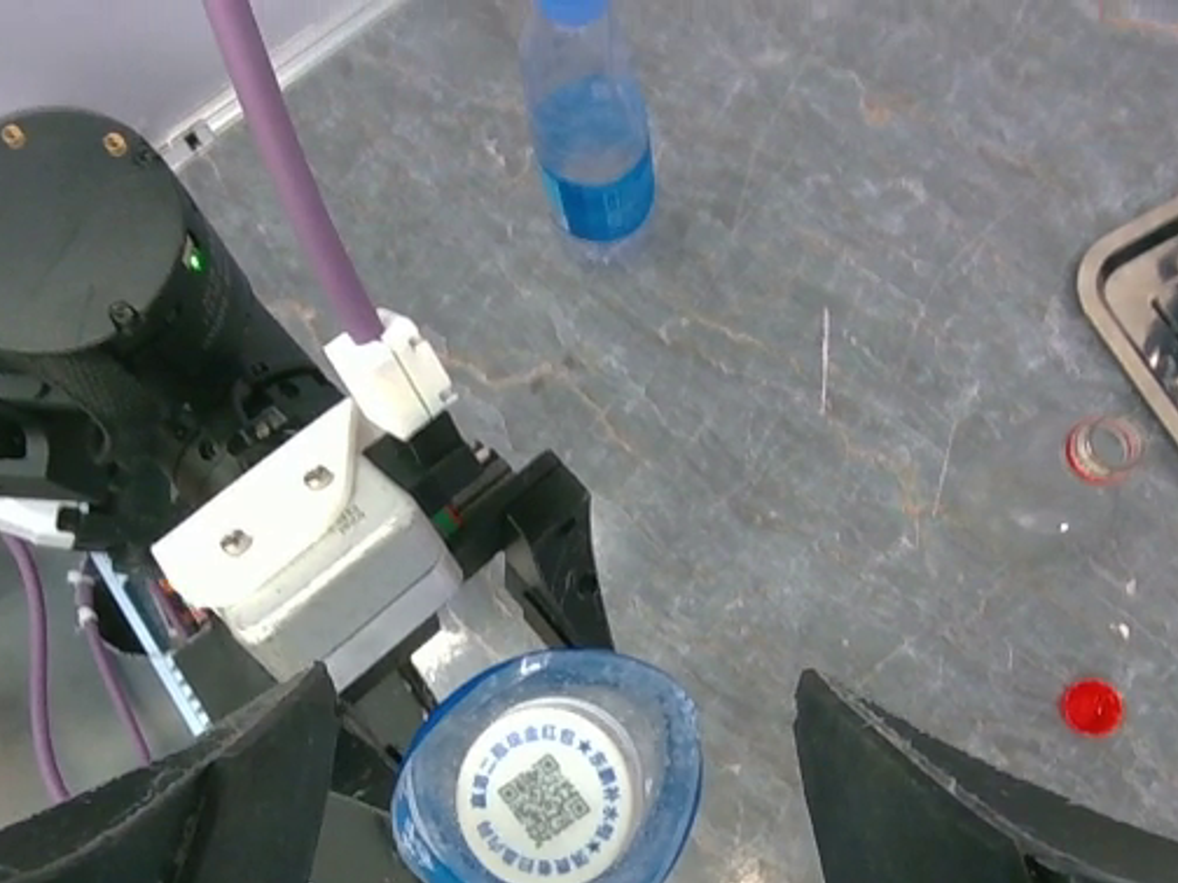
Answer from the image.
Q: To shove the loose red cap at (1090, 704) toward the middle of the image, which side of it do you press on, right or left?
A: right
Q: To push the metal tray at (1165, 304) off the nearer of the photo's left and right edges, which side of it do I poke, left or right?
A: left
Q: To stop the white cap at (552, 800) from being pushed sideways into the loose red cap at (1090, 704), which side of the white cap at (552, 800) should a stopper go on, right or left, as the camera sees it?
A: right
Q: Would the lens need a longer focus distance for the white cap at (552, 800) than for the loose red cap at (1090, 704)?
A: no
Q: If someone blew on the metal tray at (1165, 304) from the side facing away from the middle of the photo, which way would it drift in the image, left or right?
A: left
